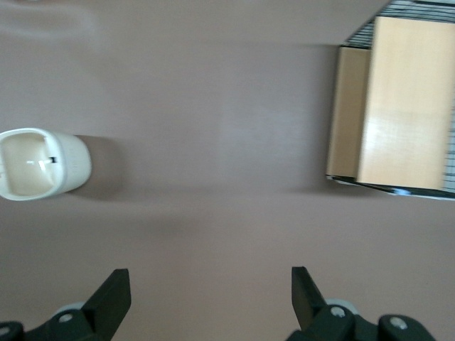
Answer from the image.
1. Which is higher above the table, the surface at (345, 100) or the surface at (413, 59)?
The surface at (413, 59)
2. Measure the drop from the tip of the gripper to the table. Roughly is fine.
47 cm
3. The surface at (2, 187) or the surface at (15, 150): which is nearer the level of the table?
The surface at (15, 150)
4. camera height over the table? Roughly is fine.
62 cm
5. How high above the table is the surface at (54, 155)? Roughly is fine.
13 cm
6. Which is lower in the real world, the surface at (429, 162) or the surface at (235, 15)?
The surface at (235, 15)
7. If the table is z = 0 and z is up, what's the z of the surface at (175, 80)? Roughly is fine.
0 cm
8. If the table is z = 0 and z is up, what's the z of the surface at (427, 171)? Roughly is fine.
16 cm
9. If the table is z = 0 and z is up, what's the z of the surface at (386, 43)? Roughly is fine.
16 cm
